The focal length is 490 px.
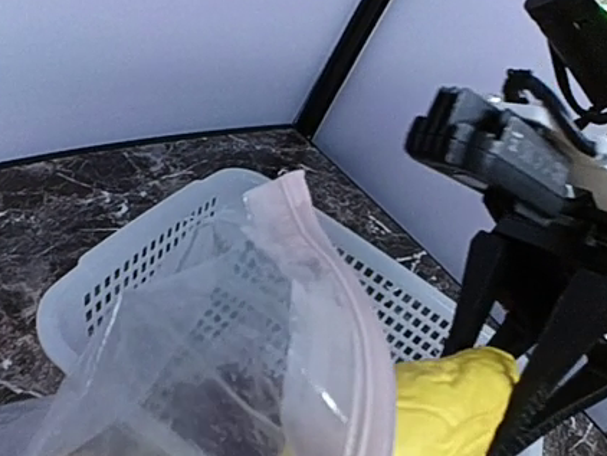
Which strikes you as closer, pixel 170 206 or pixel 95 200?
pixel 170 206

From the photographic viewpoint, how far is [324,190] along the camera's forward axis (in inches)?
27.33

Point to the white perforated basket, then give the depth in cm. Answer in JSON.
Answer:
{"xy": [145, 259], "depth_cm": 34.3}

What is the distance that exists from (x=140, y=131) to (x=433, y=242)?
471 mm

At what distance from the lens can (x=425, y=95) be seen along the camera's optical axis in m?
0.73

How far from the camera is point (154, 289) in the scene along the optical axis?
34.9 centimetres

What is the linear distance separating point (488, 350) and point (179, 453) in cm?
19.2

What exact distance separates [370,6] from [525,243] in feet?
2.12

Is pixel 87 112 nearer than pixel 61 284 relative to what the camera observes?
No

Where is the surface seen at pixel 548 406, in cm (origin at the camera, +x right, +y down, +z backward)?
(9.4, 6.7, -16.4)

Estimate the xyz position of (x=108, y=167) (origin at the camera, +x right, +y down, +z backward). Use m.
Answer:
(-0.222, -0.071, -0.533)

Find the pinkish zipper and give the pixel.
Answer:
(377, 417)

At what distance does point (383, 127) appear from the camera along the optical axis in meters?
0.79

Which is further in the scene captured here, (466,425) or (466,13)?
(466,13)

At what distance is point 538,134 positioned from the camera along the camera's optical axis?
0.442ft

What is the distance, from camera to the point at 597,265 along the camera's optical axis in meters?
0.15

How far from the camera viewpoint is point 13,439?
266 mm

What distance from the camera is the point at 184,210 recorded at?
37.8cm

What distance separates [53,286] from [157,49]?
1.228ft
